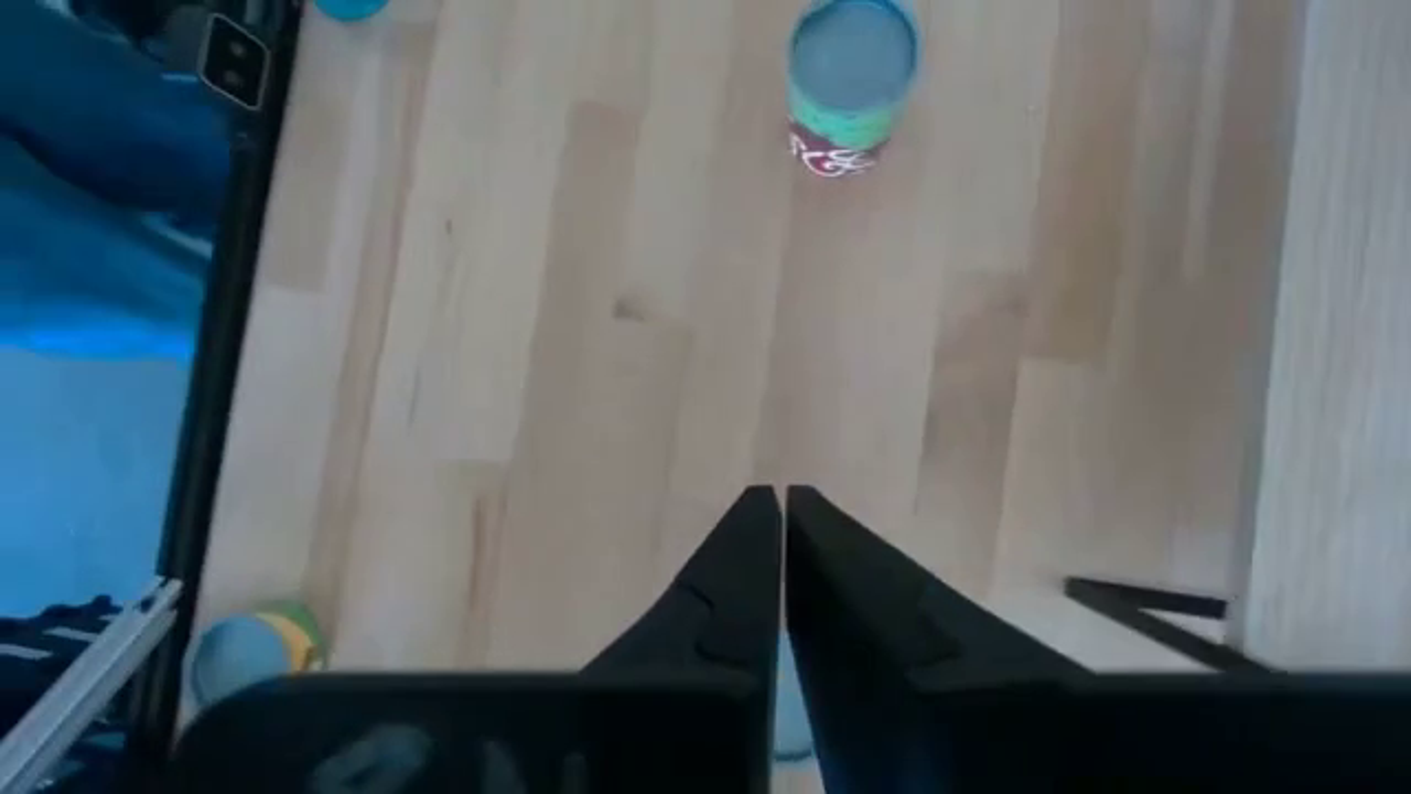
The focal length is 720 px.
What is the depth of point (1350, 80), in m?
0.257
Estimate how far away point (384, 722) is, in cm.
3.4
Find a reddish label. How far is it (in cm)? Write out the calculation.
Pixel: (830, 162)
Endpoints: (793, 144), (872, 165)
Apparent size = sqrt((872 - 793)^2 + (165 - 144)^2) = 82 px
Physical size: about 4.7 cm
Distance = focal length * physical size / apparent size = 720 * 4.7 / 82 = 41.3 cm
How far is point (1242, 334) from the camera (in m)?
0.394
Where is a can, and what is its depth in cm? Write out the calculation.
Pixel: (854, 45)
Endpoints: (790, 88), (909, 88)
Apparent size = 909 - 790 = 119 px
Physical size: about 5.7 cm
Distance = focal length * physical size / apparent size = 720 * 5.7 / 119 = 34.5 cm
